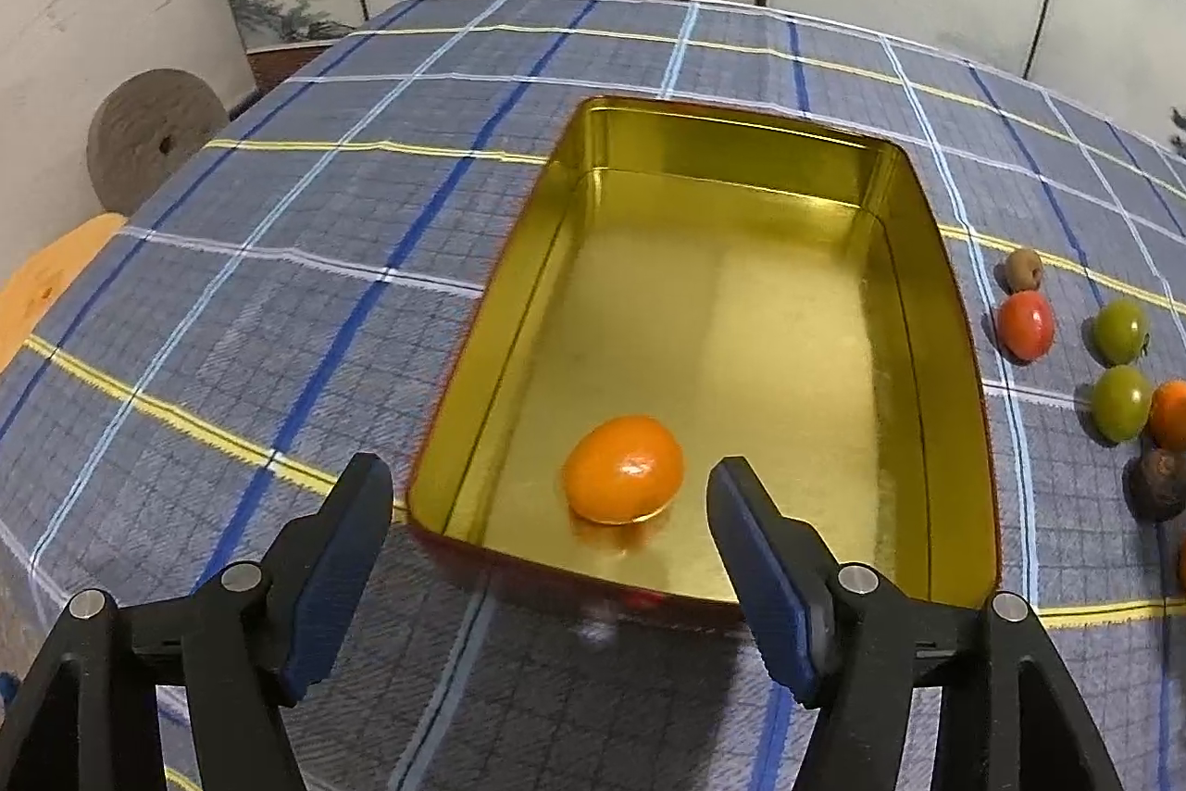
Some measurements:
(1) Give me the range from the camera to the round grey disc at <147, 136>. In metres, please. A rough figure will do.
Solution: 1.19 metres
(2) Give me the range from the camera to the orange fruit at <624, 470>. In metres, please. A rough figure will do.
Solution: 0.17 metres
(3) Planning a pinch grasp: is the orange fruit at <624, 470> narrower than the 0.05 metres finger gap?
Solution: yep
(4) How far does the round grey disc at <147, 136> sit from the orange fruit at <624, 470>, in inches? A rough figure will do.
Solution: 62 inches
